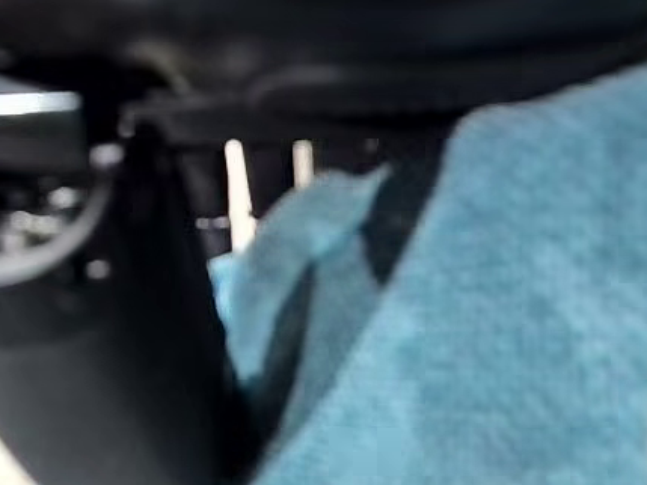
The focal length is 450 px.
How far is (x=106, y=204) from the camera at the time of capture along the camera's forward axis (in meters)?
0.065

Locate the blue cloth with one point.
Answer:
(510, 347)

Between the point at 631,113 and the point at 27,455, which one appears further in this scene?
the point at 27,455

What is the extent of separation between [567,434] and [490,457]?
0.53 inches

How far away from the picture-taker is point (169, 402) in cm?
8.4

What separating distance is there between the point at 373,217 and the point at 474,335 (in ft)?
0.090

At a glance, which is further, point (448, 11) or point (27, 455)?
point (27, 455)

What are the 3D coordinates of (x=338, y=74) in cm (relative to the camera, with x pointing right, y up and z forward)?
(0.2, 2.2, 6.0)

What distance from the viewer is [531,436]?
7.5cm

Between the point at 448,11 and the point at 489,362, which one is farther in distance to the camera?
the point at 489,362

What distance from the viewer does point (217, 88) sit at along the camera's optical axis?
0.065 m

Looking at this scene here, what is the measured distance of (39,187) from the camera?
7.0cm

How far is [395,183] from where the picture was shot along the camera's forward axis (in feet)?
0.272

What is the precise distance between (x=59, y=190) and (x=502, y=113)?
0.070 m

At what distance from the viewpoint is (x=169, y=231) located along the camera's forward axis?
0.249 ft

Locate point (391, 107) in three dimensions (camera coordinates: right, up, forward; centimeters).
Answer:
(1.0, 2.0, 6.5)

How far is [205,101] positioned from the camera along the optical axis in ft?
0.226
